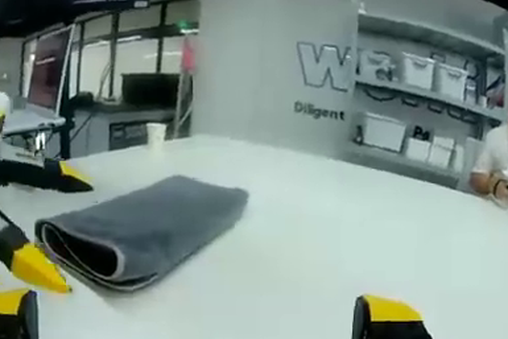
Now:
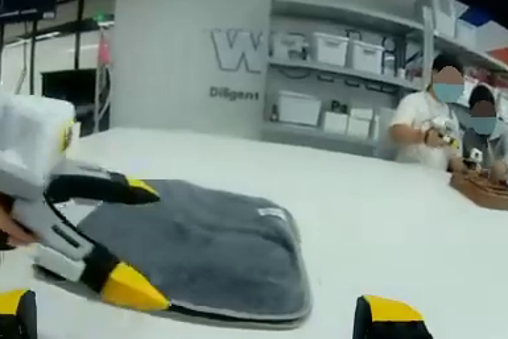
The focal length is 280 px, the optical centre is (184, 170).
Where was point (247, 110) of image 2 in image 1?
[331, 129]
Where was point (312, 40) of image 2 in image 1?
[398, 60]
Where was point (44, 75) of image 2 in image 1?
[124, 77]
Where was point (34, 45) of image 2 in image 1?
[115, 47]
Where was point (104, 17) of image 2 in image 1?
[188, 25]
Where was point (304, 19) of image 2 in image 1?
[389, 37]
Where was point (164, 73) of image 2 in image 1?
[248, 84]
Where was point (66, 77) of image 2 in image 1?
[148, 80]
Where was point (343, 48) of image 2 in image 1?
[430, 70]
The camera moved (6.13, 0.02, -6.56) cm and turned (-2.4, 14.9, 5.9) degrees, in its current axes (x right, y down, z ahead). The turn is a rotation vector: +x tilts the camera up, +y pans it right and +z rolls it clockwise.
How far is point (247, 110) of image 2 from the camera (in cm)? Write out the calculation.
Same point in image 1: (331, 129)
Lens distortion: too large to triangulate
Depth ≈ 282.6 cm
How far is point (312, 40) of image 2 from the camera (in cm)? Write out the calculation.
Same point in image 1: (398, 60)
Lens distortion: too large to triangulate
Depth ≈ 197.1 cm
